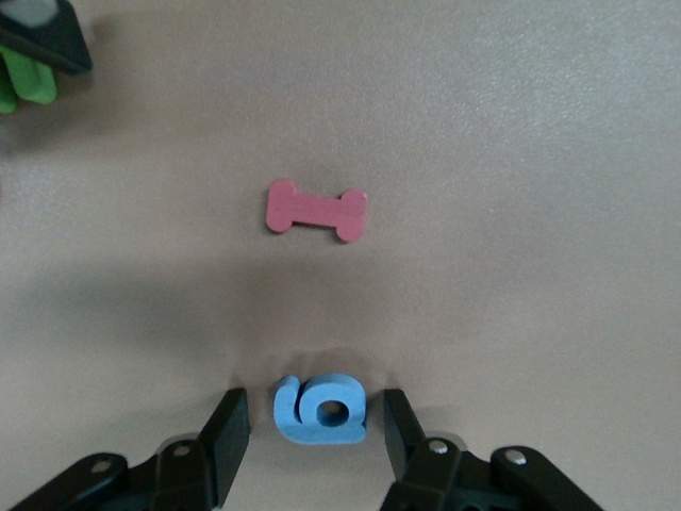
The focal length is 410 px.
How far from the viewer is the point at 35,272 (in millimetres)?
150

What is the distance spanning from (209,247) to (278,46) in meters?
0.072

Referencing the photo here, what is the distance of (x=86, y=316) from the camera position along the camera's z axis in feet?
0.498

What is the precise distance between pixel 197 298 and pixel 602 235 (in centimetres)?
14.4

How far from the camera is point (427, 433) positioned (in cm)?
15.2

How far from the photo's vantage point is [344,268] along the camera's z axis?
0.478 feet

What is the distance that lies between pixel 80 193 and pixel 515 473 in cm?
16.1

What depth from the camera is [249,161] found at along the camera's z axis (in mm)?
141

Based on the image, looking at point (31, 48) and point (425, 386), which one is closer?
point (31, 48)

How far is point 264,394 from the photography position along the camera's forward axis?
0.504 feet

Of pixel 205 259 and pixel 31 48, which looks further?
pixel 205 259

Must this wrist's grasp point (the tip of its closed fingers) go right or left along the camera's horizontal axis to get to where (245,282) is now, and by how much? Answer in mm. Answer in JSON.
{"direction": "left", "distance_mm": 24}

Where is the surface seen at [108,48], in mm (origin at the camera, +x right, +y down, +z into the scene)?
(-79, -70, 137)

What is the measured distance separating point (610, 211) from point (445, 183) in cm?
5.7

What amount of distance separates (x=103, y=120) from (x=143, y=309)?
6.8cm

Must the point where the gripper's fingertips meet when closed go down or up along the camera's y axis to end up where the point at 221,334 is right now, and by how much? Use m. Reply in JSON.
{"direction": "up", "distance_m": 0.031}

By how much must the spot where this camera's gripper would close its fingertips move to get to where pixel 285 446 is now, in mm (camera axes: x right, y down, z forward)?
(-11, 13, -7)

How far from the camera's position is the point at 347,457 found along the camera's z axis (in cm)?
15.7

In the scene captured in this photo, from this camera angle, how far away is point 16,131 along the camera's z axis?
0.143 m

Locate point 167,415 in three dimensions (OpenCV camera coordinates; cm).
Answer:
(-6.7, 6.1, 15.6)

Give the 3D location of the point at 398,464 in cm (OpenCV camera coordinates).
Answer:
(1.7, 6.2, 12.2)

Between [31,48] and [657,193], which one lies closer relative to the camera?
[31,48]

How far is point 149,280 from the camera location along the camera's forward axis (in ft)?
0.488

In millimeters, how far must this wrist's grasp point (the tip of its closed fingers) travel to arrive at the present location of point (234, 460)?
38

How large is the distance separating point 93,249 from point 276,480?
111 mm
